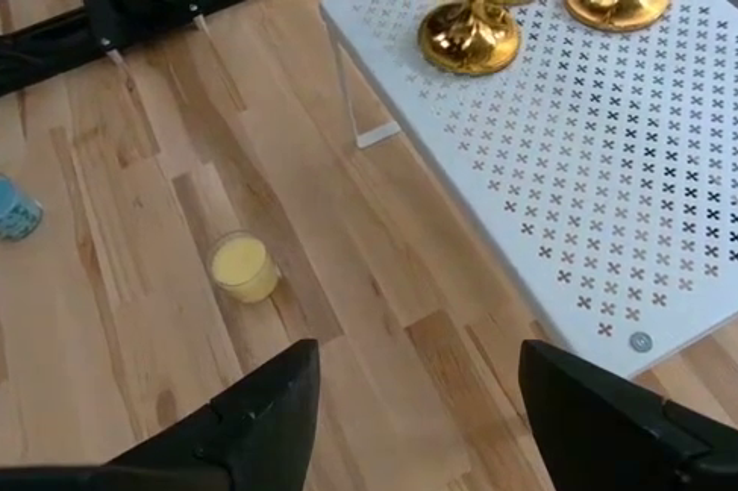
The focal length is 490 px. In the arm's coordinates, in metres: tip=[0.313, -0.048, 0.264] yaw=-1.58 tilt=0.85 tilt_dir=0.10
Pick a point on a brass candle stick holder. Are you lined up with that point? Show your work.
Brass candle stick holder: at (469, 37)
Spot straight below the gripper: (443, 480)
Gap right in the image ≈ 0.034 m
Gap up in the image ≈ 0.243 m
Image right, in the arm's axes = (cos(yaw), sin(yaw)) = (cos(-1.58), sin(-1.58)) = (-0.009, -1.000)
Image up, in the arm's axes = (-sin(yaw), cos(yaw)) = (1.000, -0.009)
Move = gap right × image right + gap up × image up = 0.034 × (-0.009, -1.000) + 0.243 × (1.000, -0.009) = (0.243, -0.036) m
New position = tip + move = (0.313, -0.048) + (0.243, -0.036) = (0.556, -0.084) m
Length of the move = √(0.243² + (-0.036)²) = 0.246 m
Lined up (within 0.02 m)? 0.246 ≥ 0.02, so no
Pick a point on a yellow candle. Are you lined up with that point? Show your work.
Yellow candle: at (243, 265)
Spot straight below the gripper: (443, 480)
Gap right in the image ≈ -0.149 m
Gap up in the image ≈ 0.158 m
Image right, in the arm's axes = (cos(yaw), sin(yaw)) = (cos(-1.58), sin(-1.58)) = (-0.009, -1.000)
Image up, in the arm's axes = (-sin(yaw), cos(yaw)) = (1.000, -0.009)
Move = gap right × image right + gap up × image up = -0.149 × (-0.009, -1.000) + 0.158 × (1.000, -0.009) = (0.159, 0.148) m
New position = tip + move = (0.313, -0.048) + (0.159, 0.148) = (0.472, 0.100) m
Length of the move = √(0.159² + 0.148²) = 0.217 m
Lined up (within 0.02 m)? 0.217 ≥ 0.02, so no
